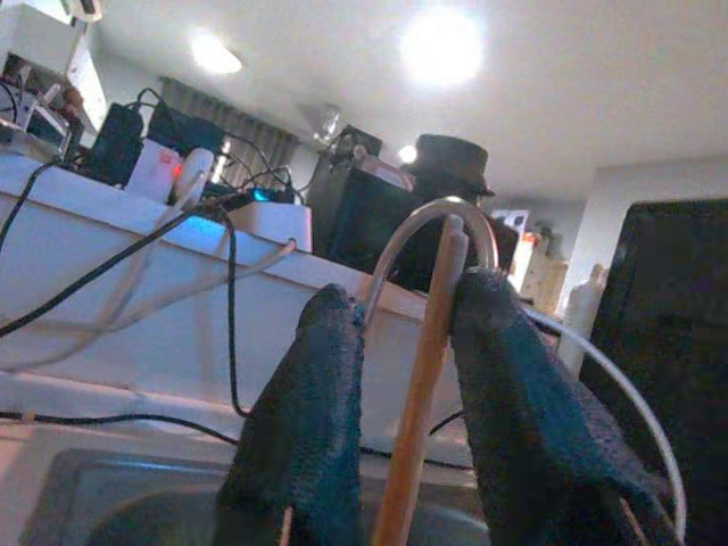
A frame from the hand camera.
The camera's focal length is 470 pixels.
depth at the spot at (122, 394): 47.7 cm
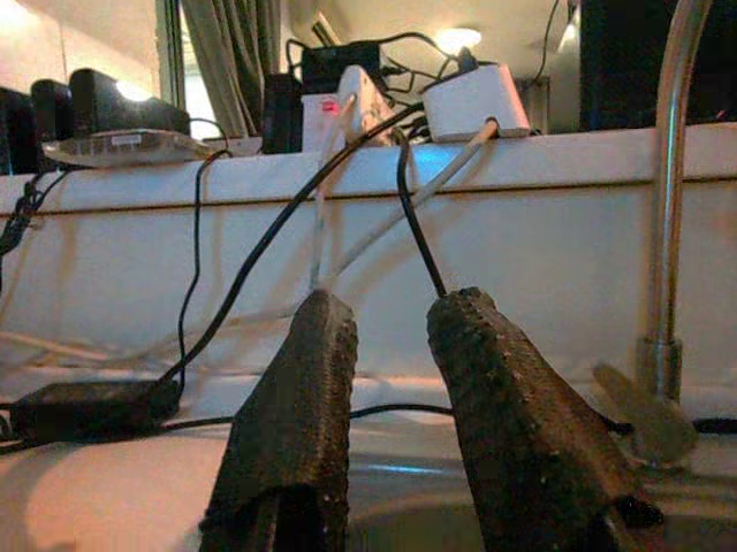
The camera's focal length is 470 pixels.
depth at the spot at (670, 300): 30.5 cm
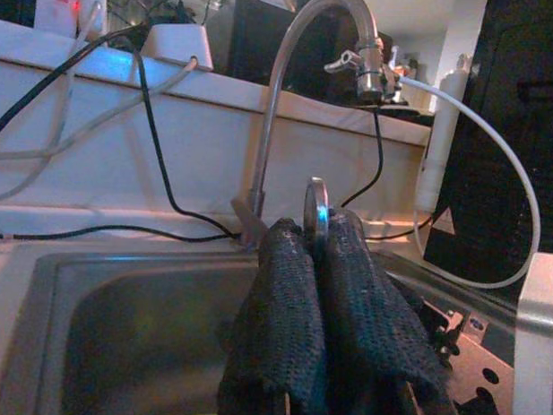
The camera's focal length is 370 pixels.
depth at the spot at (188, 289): 45.3 cm
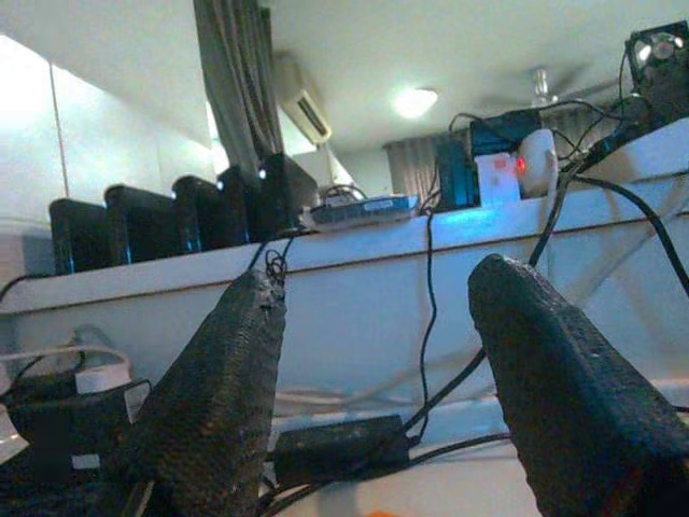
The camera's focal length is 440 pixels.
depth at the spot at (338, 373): 47.1 cm
